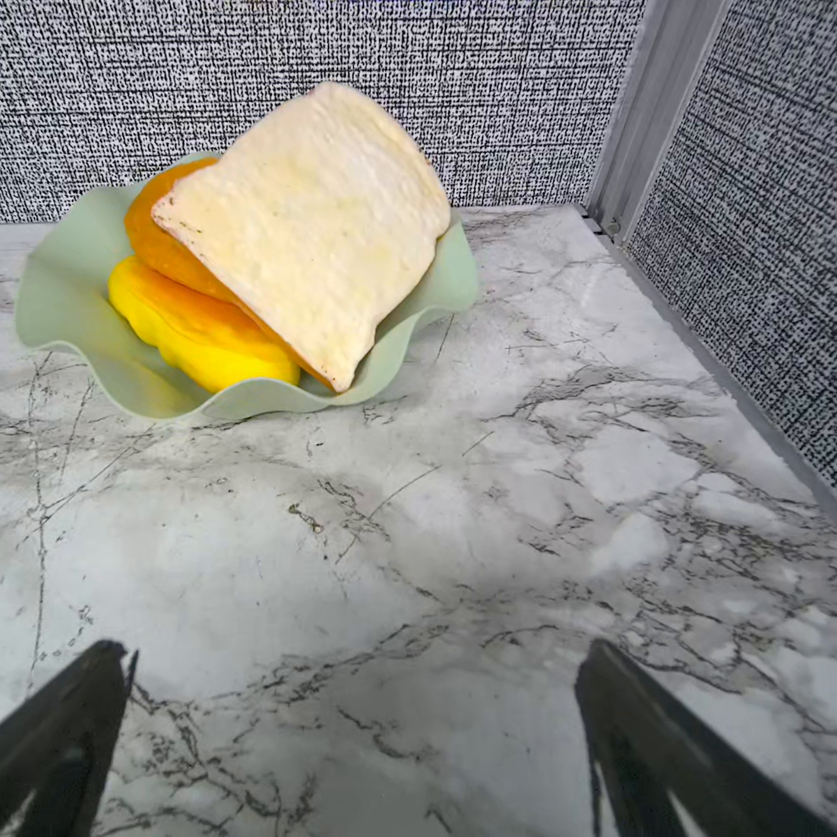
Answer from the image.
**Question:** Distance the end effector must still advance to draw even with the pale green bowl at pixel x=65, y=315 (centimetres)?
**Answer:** Approx. 15.0 centimetres.

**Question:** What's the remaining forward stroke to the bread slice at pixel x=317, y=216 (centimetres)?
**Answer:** Approx. 15.8 centimetres.

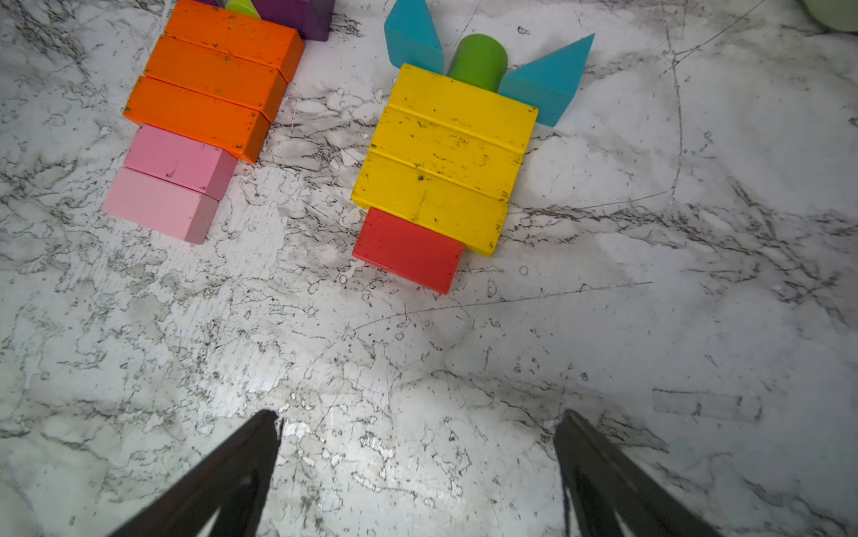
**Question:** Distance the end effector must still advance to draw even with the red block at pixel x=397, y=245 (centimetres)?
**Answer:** Approx. 10.0 centimetres.

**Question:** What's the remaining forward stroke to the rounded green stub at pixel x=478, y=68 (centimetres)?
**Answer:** Approx. 15.8 centimetres.

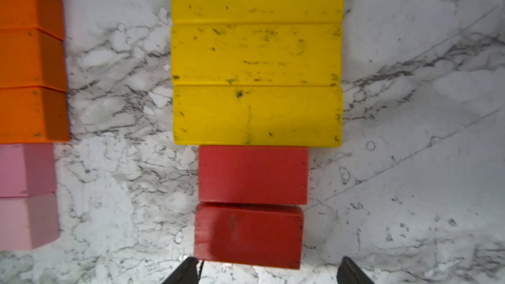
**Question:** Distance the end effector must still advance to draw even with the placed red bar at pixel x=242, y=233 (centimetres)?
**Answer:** Approx. 1.2 centimetres.

